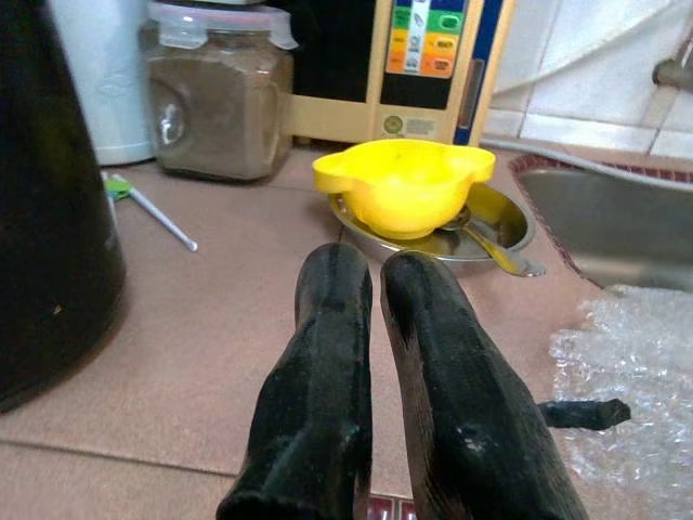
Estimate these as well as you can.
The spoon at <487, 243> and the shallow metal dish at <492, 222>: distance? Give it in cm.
7.7
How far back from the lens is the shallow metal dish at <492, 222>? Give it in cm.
36.6
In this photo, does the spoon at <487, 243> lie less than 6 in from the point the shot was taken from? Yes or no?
no
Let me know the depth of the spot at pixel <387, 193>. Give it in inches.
11.9
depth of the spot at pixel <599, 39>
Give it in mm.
544
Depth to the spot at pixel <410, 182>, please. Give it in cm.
37.9
